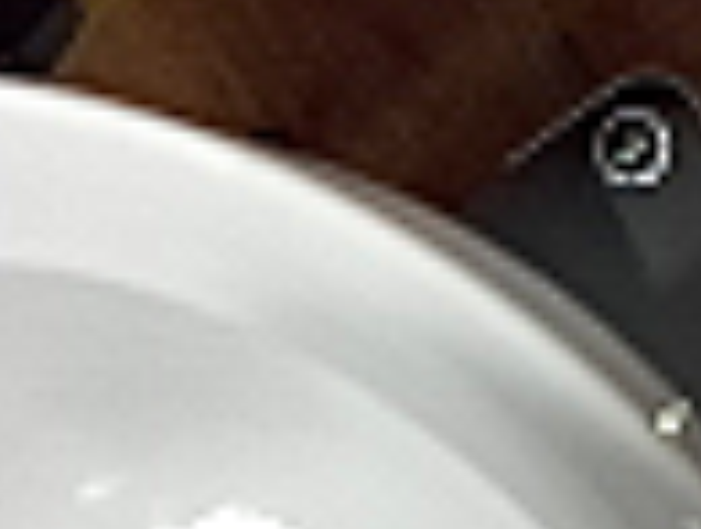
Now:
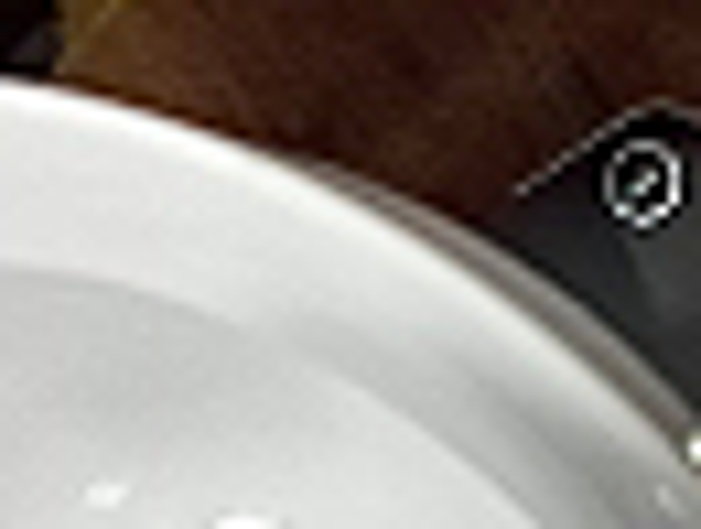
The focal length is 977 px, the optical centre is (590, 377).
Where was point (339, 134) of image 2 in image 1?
[332, 115]
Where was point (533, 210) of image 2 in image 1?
[529, 176]
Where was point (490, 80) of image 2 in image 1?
[480, 55]
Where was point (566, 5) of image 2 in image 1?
out of view
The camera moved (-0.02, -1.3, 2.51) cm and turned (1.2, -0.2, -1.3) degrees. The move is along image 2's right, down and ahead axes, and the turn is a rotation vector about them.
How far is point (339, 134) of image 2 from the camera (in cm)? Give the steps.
Same point in image 1: (332, 115)
Lens distortion: small
Without the rotation = (332, 115) rotated by (-1.2, 0.2, 1.3) degrees = (343, 131)
Parallax in x = 343 - 339 = 4 px, too small to triangulate
Depth ≈ 109.9 cm
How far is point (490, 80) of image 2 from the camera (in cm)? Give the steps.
Same point in image 1: (480, 55)
Lens distortion: small
Without the rotation = (480, 55) rotated by (-1.2, 0.2, 1.3) degrees = (491, 75)
Parallax in y = 75 - 80 = -5 px, too small to triangulate
Depth ≈ 101.2 cm
